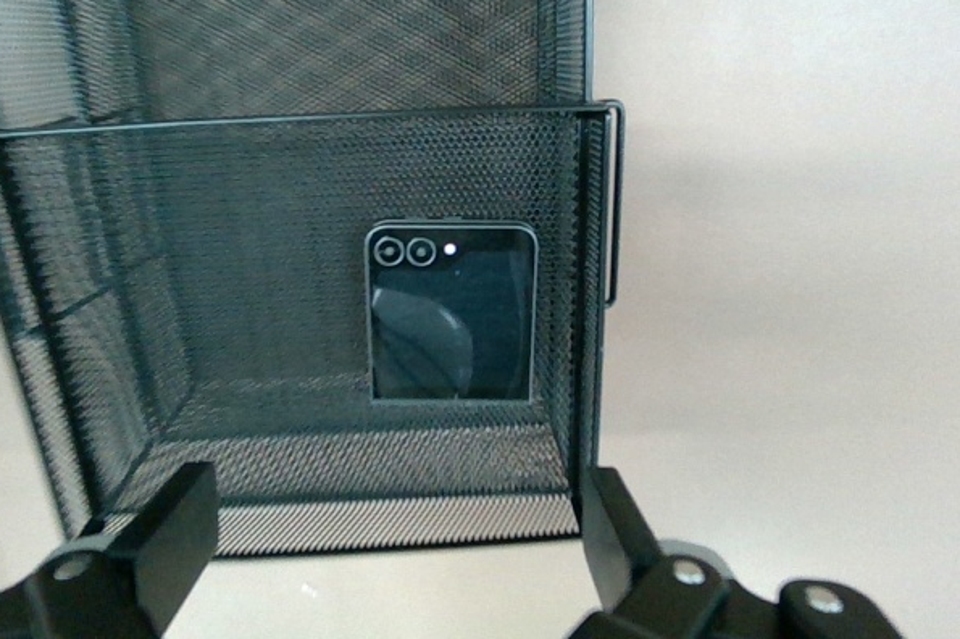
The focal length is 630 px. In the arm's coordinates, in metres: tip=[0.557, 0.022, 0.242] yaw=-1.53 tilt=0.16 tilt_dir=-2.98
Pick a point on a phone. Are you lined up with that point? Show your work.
Phone: at (452, 284)
Where the gripper would land: (414, 323)
Offset right in the picture ≈ 0.017 m
Offset up in the picture ≈ 0.017 m
Picture right, in the arm's axes = (cos(yaw), sin(yaw)) = (cos(-1.53), sin(-1.53)) = (0.041, -0.999)
Picture up, in the arm's axes = (-sin(yaw), cos(yaw)) = (0.999, 0.041)
Move = offset right × picture right + offset up × picture up = 0.017 × (0.041, -0.999) + 0.017 × (0.999, 0.041) = (0.018, -0.016) m
Goal = tip + move = (0.557, 0.022) + (0.018, -0.016) = (0.575, 0.006) m
Distance to move = √(0.018² + (-0.016)²) = 0.024 m
Lined up (within 0.02 m)? 0.024 ≥ 0.02, so no
